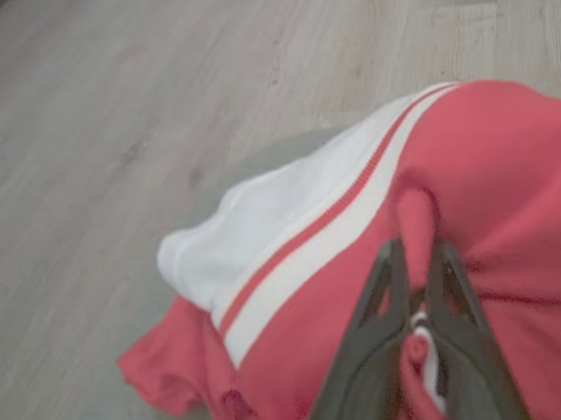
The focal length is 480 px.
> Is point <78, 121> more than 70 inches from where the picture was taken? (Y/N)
N
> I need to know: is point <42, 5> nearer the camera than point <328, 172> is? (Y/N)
N
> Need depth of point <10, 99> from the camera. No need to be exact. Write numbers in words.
fifty-three inches
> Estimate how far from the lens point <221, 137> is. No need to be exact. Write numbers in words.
thirty-seven inches
